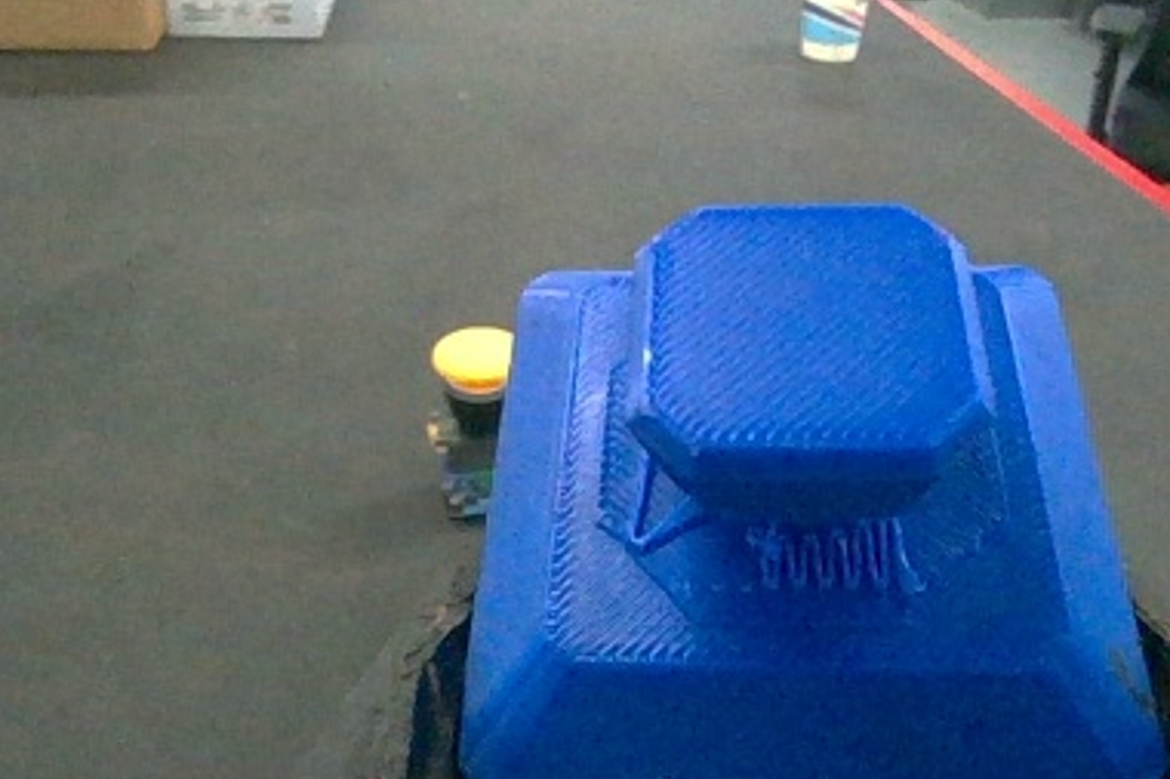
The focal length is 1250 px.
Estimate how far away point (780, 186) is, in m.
0.913
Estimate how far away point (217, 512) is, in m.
0.532
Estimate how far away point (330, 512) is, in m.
0.537
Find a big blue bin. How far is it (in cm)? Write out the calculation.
Location: (808, 709)
Edge pixels: (472, 620), (1131, 620)
Span in pixels = 1131 − 472 = 659 px
True span ≈ 4.2 cm
Distance = focal length × true span / span in pixels = 1250 × 4.2 / 659 = 8.0 cm
